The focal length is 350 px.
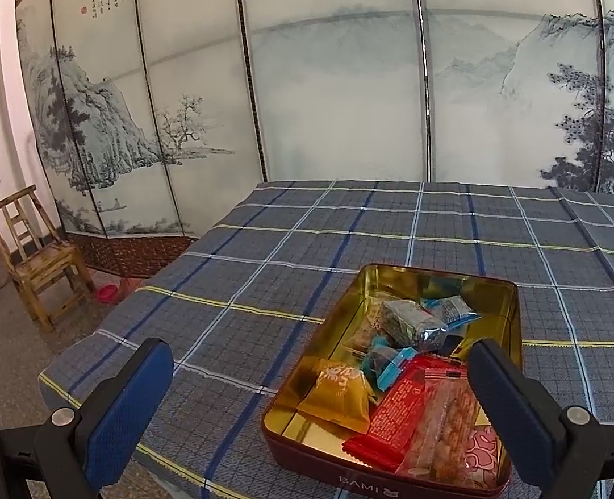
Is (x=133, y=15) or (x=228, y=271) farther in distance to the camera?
(x=133, y=15)

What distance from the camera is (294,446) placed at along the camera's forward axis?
20.7 centimetres

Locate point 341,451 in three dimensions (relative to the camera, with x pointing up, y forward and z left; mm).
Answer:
(-161, 244, -26)

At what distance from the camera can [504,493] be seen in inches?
7.04

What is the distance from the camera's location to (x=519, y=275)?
408 millimetres

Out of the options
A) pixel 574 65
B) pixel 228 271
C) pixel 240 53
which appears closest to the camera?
pixel 228 271

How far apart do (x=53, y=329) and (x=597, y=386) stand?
205.7 cm

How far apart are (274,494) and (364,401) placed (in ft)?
0.340

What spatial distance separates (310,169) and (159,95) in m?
0.662

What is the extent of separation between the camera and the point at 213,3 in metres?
0.856

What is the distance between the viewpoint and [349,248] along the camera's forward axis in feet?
1.750

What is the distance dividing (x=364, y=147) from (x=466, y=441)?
842 mm

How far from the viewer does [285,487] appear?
8.66 inches

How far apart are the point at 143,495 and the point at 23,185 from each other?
2595 mm

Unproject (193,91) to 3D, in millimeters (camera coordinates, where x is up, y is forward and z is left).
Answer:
(529, 1054, 389)

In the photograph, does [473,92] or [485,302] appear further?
[473,92]

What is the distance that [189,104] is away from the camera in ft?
3.565

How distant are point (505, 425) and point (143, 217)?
159.7cm

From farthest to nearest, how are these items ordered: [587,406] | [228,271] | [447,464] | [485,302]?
[228,271] > [485,302] > [587,406] > [447,464]

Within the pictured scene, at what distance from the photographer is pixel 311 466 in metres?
0.211

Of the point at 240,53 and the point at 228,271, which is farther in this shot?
the point at 240,53

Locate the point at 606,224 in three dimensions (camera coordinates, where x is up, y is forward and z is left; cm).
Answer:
(4.4, 48.3, -56.8)

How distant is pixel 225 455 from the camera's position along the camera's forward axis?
24.7cm
